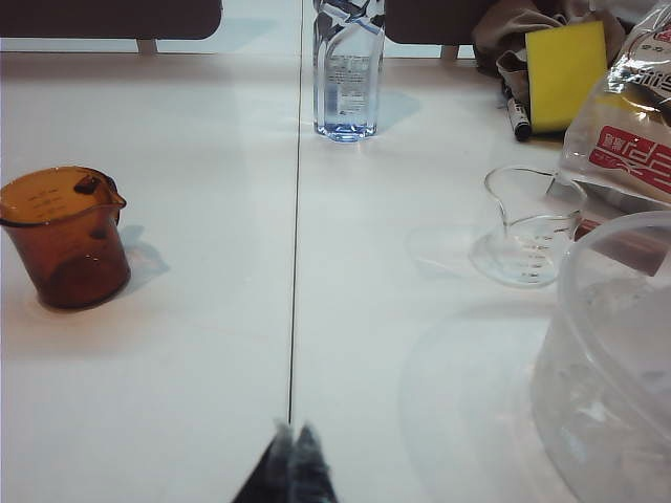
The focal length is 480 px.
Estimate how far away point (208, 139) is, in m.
0.442
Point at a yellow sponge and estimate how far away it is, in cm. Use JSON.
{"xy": [566, 73], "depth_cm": 45.4}
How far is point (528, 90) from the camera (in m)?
0.485
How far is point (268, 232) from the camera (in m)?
0.334
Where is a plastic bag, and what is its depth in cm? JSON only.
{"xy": [629, 126], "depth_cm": 33.6}
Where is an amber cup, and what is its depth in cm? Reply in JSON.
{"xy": [66, 236], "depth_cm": 24.2}
